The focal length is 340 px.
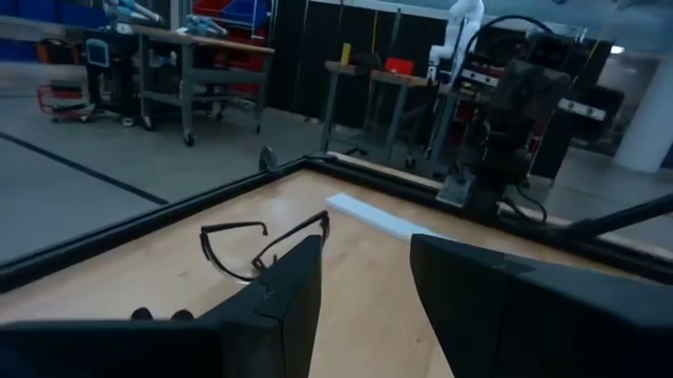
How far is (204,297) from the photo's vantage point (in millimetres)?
325

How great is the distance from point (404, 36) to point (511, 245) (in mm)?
4468

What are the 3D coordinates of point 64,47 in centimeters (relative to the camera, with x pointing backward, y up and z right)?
(-400.4, 171.9, -325.9)

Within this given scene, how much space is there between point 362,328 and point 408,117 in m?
2.904

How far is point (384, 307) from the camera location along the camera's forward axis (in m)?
0.358

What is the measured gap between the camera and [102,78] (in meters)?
3.401

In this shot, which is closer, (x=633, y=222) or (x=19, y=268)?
(x=19, y=268)

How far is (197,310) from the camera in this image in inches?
12.18

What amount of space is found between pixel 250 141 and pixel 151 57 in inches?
49.55

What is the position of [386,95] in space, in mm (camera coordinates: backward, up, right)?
(-3748, 1071, 527)

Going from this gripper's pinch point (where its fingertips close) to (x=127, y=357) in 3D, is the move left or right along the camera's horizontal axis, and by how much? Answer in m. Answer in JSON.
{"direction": "left", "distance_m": 0.032}

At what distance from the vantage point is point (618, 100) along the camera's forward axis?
0.387m

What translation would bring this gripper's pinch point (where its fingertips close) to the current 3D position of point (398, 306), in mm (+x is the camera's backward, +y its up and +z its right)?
(-255, -103, 54)

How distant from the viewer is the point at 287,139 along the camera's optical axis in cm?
402.9

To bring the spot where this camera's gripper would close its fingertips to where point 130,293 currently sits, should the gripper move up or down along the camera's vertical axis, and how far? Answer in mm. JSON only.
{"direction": "down", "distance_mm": 76}

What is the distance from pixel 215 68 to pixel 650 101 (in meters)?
5.046

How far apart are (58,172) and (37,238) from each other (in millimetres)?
866

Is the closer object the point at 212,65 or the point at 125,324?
the point at 125,324

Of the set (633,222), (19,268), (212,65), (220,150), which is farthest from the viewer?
(212,65)

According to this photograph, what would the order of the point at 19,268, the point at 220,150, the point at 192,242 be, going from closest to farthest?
1. the point at 19,268
2. the point at 192,242
3. the point at 220,150

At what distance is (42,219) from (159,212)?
1823mm

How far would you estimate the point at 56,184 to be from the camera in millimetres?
2084

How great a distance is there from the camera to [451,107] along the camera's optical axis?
2534mm

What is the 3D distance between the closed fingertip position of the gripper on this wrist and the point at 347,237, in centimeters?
37.7

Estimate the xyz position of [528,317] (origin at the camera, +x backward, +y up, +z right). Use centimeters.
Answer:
(-5.5, -2.0, 3.1)

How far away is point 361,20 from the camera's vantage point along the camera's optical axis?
4490 millimetres

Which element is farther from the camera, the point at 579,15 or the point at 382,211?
the point at 579,15
